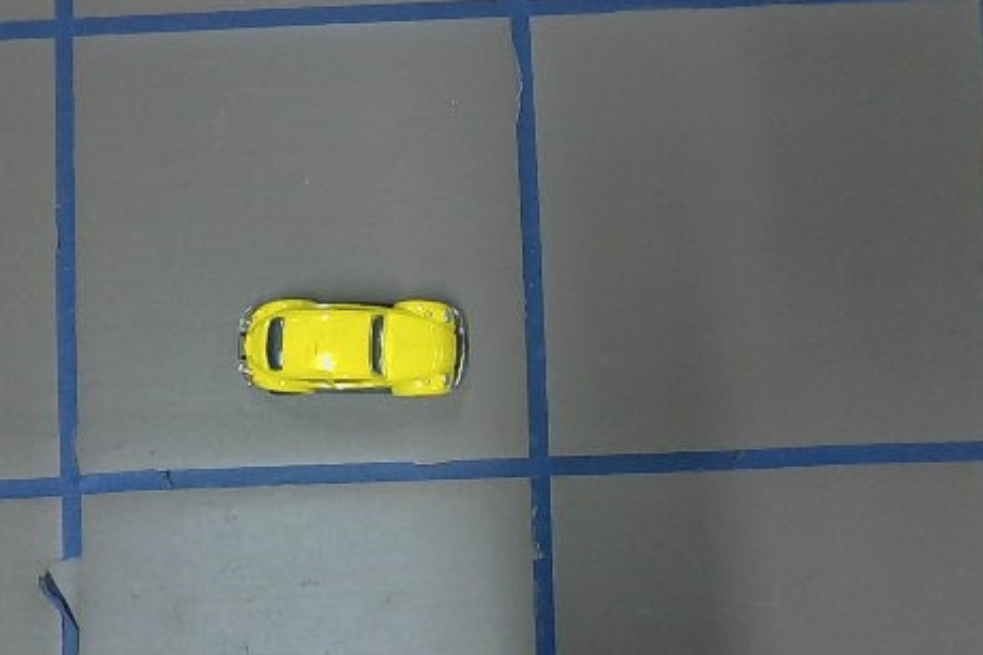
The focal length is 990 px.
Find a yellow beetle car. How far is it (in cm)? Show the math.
Position in the image: (305, 347)
Endpoints: (240, 347), (465, 347)
Span in pixels = 465 - 240 = 225 px
True span ≈ 11.2 cm
Distance = focal length × true span / span in pixels = 990 × 11.2 / 225 = 49.3 cm
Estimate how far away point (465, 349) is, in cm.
50.6
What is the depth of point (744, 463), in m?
0.507
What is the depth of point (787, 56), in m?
0.516
